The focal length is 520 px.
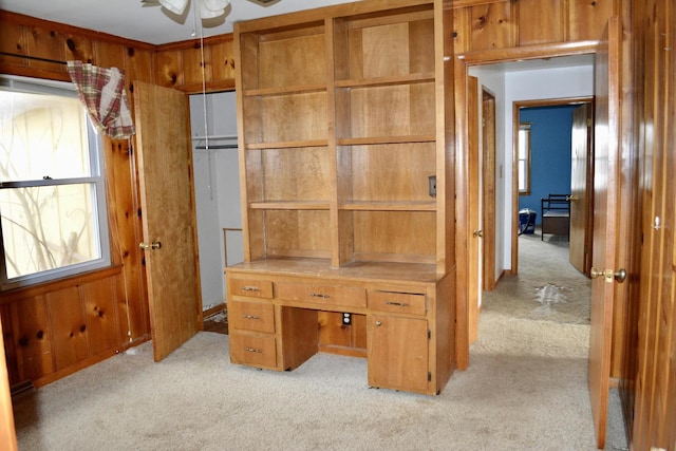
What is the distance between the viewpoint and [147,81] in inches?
158

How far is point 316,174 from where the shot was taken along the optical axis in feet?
11.8

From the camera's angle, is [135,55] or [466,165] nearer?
[466,165]

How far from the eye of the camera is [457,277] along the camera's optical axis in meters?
3.27

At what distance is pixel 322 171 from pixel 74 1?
1768 mm

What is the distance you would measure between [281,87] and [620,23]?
1939mm

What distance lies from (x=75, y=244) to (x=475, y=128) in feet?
9.73

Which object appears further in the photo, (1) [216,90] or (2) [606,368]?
(1) [216,90]

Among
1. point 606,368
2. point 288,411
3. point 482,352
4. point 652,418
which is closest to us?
point 652,418

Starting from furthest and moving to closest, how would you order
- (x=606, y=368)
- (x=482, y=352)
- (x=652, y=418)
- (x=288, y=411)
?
(x=482, y=352), (x=288, y=411), (x=606, y=368), (x=652, y=418)

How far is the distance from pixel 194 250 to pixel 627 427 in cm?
312

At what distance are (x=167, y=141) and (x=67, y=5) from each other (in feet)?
3.48

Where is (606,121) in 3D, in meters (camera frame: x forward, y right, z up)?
(2.32, 1.20, 0.46)

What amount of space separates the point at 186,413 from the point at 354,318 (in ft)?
4.18

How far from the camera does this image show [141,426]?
273 cm

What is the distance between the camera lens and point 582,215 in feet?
19.4

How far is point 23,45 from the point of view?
3154 mm

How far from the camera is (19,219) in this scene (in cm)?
326

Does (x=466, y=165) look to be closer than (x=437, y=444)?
No

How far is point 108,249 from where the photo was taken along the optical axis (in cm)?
374

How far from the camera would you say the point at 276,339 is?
3.30 m

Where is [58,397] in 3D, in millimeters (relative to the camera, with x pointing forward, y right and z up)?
(3090, -1669, -1029)

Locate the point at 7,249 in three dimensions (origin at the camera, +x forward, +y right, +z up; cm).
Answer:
(317, -203, -15)
